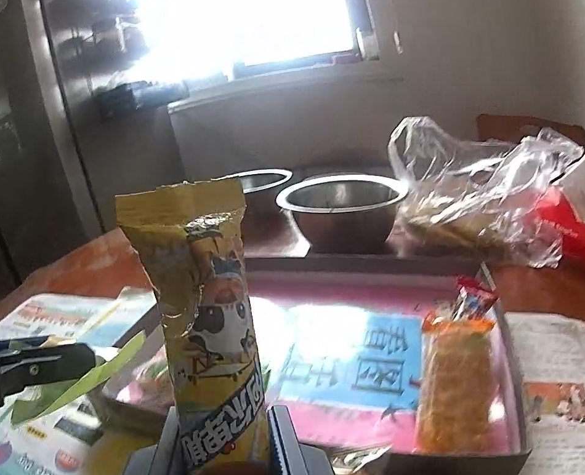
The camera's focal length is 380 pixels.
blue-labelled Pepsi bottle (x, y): Not visible
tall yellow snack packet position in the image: (210, 320)
